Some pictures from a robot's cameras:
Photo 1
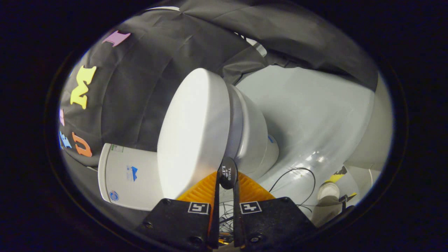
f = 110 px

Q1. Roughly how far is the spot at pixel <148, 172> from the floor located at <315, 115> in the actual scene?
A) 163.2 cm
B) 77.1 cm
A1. B

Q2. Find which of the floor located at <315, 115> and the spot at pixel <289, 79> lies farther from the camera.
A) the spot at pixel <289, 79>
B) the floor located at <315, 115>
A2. A

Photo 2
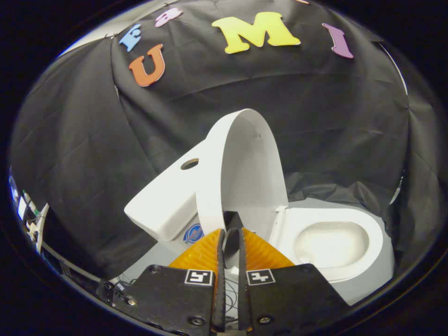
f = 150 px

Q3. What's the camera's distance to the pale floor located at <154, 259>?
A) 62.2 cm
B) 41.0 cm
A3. A

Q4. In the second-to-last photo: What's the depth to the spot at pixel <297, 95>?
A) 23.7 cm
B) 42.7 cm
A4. B

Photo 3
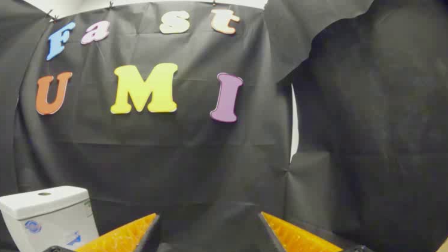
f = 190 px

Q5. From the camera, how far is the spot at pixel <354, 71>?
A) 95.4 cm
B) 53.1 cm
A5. B

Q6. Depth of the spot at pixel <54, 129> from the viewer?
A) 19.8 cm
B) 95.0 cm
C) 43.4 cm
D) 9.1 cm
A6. B

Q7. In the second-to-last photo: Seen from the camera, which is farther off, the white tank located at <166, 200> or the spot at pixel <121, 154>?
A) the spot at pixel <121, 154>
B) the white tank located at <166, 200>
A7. A

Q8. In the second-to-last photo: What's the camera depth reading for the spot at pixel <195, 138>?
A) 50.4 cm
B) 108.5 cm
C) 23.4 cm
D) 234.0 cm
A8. B

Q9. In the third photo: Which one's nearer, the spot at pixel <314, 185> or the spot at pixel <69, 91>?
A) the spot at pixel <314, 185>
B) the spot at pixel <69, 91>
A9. A

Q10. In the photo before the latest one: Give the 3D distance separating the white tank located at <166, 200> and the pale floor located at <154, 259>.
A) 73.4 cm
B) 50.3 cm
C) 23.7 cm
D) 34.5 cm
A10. A

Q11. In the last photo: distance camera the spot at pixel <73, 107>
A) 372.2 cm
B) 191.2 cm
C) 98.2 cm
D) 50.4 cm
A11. C

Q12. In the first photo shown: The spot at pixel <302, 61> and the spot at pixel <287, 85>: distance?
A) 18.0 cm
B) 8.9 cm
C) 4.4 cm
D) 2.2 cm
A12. A

